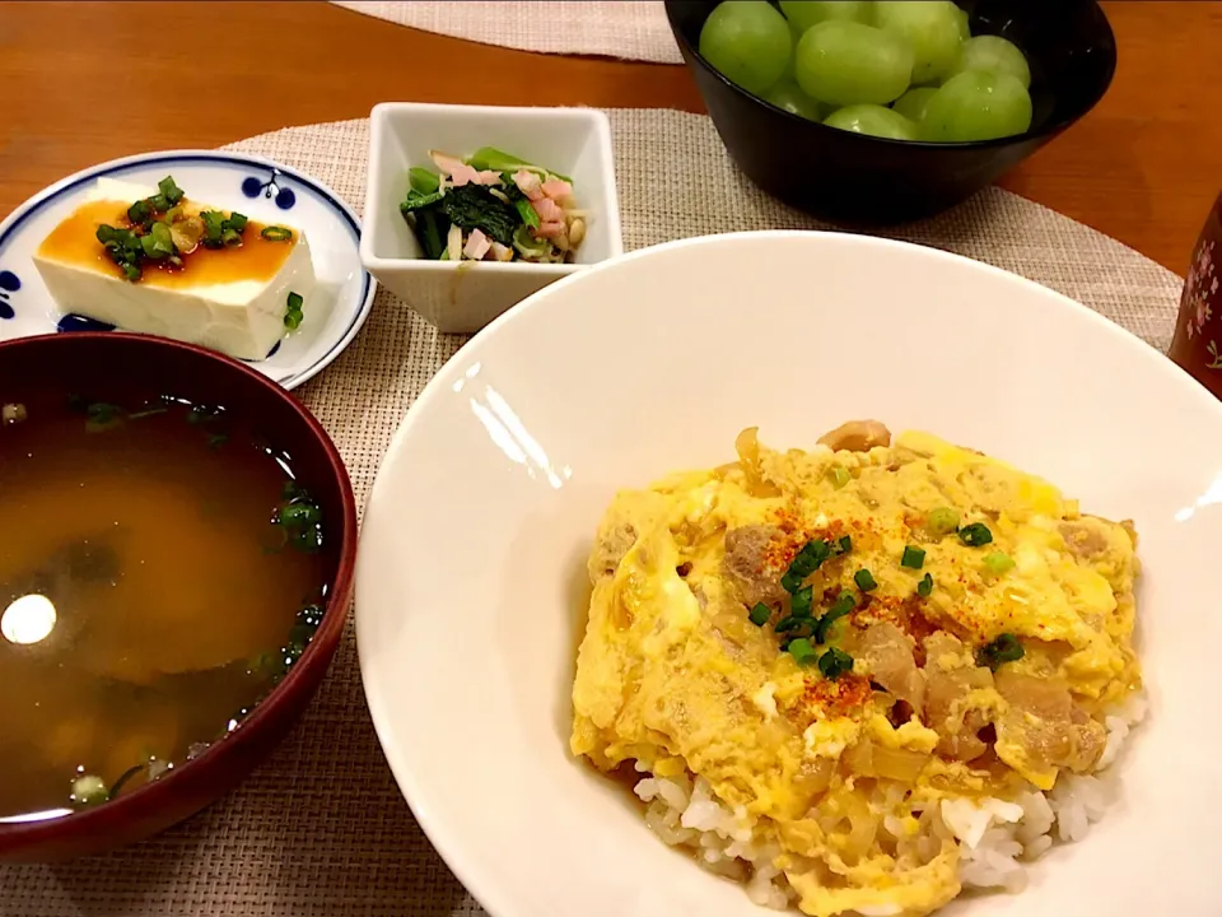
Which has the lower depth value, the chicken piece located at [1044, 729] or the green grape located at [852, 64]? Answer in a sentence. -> The nearer one is the chicken piece.
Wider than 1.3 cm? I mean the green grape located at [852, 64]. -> Yes
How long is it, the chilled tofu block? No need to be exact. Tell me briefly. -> About 8 cm, I think.
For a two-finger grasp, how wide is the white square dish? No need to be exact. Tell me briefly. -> Looks like 8 cm.
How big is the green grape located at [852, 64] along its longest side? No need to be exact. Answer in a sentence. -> I'd put the green grape located at [852, 64] at 4 cm.
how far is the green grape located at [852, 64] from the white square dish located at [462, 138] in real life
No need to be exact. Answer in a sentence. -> They're about 12 cm apart.
